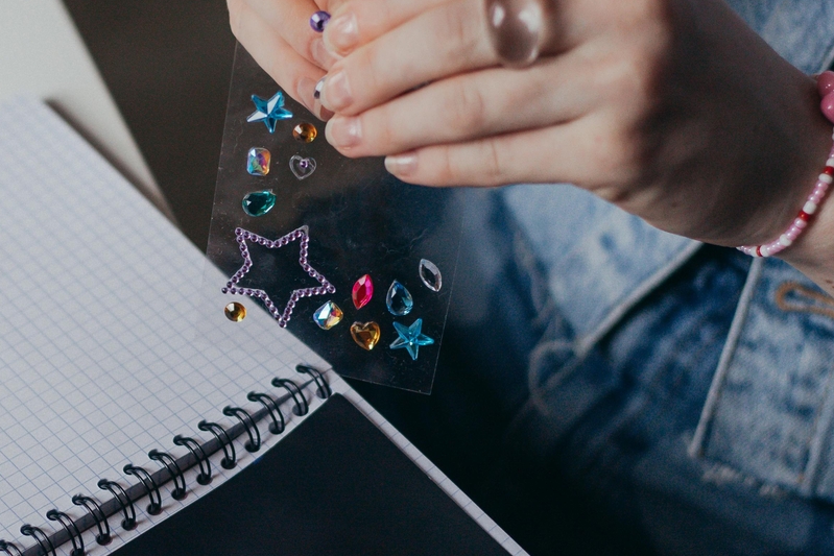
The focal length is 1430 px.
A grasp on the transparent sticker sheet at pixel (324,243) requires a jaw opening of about 7 centimetres.
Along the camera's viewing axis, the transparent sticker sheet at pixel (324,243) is 43 centimetres out.
